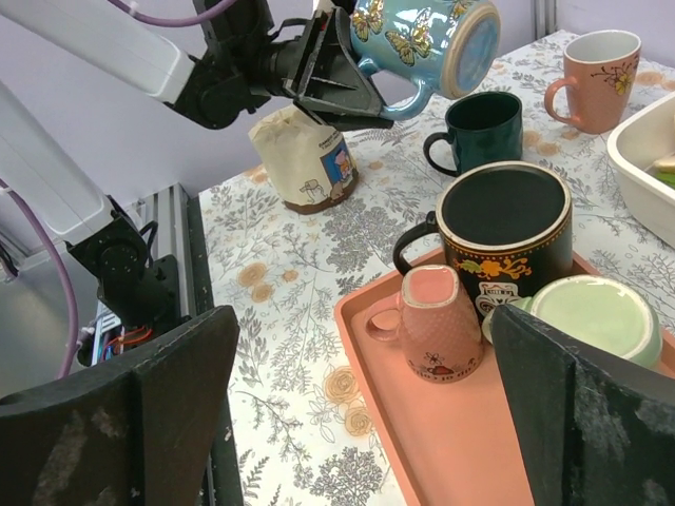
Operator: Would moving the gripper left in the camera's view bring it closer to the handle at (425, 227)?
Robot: No
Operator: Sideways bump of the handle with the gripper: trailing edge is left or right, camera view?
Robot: Left
